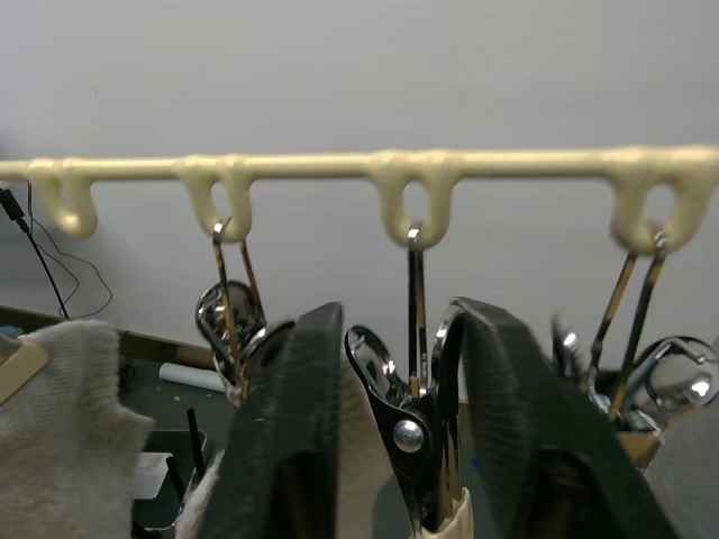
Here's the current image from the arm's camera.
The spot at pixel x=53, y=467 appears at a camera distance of 137 millimeters.
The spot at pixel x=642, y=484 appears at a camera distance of 61 millimeters.
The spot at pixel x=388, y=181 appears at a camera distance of 115 millimeters.
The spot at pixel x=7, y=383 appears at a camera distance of 132 millimeters.
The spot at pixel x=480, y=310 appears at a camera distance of 92 millimeters.
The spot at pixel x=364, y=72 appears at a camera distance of 678 millimeters.
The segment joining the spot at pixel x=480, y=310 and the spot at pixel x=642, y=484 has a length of 41 millimeters.
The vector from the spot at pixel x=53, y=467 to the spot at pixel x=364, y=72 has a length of 662 millimeters.
